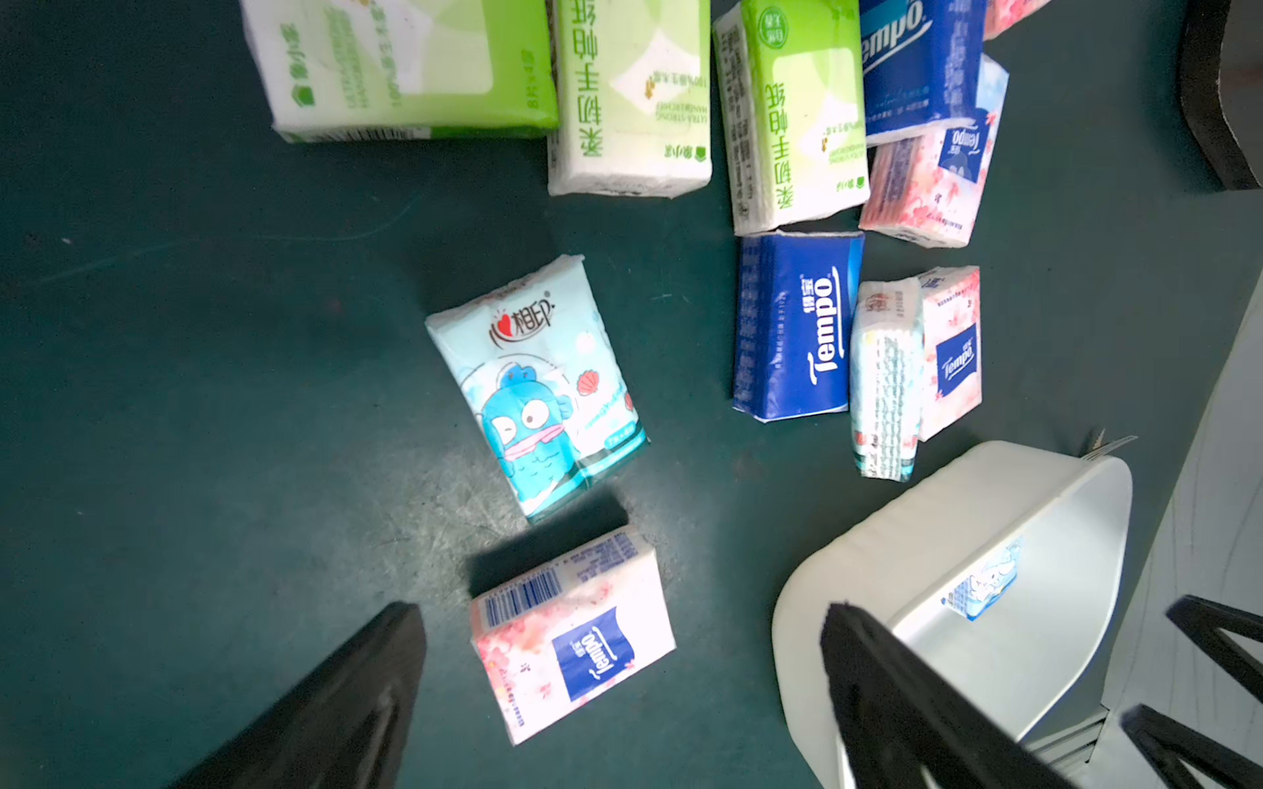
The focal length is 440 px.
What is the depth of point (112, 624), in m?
0.134
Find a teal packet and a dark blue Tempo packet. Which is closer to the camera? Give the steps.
Teal packet: pixel (523, 343), depth ≈ 13.6 cm
Dark blue Tempo packet: pixel (800, 269), depth ≈ 17.5 cm
Compare the depths: 13.6 < 17.5
Answer: teal packet
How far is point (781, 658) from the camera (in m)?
0.253
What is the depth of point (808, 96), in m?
0.158
